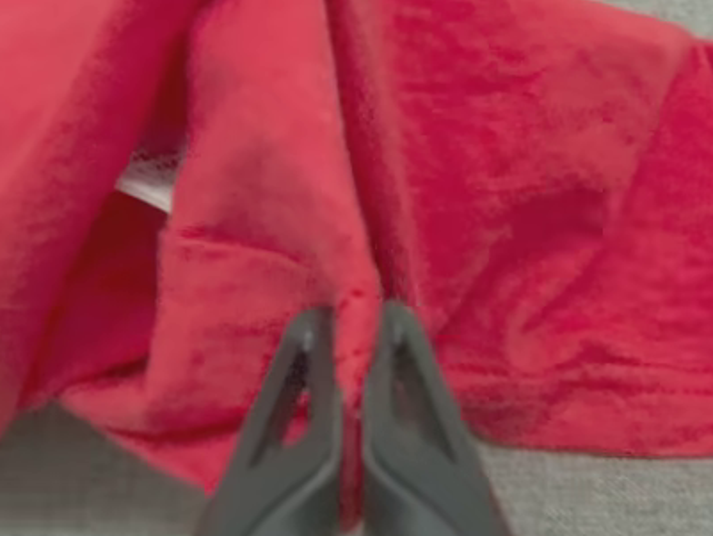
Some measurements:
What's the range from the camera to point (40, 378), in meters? about 0.160 m
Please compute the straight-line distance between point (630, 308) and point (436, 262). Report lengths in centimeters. about 4.1 cm
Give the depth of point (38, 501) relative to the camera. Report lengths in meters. about 0.179 m
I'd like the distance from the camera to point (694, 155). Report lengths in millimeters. about 170 mm
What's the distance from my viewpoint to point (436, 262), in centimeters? about 15.9 cm
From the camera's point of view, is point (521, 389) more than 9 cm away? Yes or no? yes
